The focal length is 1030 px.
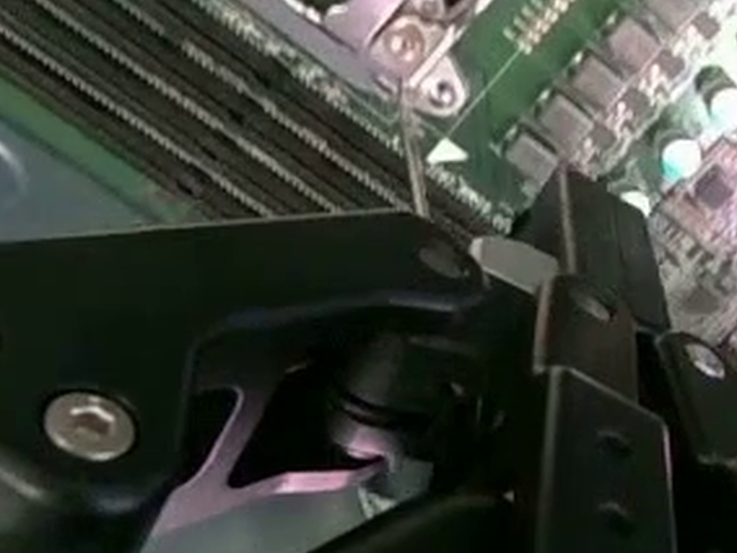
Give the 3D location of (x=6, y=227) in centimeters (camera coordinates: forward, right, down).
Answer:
(21.0, -6.9, -0.9)

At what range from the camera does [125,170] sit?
23.0cm

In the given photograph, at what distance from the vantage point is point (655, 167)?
0.215 meters

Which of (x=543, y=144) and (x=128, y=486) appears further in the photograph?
(x=543, y=144)

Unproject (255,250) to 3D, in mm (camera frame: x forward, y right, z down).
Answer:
(104, -11, -3)

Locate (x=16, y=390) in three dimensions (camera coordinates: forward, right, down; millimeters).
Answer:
(77, -25, 8)

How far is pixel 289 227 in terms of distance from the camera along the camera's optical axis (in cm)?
10.9

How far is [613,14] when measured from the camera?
0.201 metres

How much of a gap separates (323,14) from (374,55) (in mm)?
13

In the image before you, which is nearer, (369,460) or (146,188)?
(369,460)

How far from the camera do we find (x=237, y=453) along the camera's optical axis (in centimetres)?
10.5

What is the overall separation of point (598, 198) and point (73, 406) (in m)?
0.097

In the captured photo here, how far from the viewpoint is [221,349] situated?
93 mm

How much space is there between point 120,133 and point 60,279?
0.468 ft

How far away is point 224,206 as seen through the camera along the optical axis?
0.760ft

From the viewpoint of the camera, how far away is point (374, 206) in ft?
0.746

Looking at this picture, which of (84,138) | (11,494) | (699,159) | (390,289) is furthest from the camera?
(84,138)

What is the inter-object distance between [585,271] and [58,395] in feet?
0.243

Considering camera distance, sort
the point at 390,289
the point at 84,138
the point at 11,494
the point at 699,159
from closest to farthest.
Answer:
the point at 11,494, the point at 390,289, the point at 699,159, the point at 84,138

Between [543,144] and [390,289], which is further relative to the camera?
[543,144]

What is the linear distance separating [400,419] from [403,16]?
0.110 meters

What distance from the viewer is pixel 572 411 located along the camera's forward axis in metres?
0.093

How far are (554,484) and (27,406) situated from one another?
4.0 centimetres
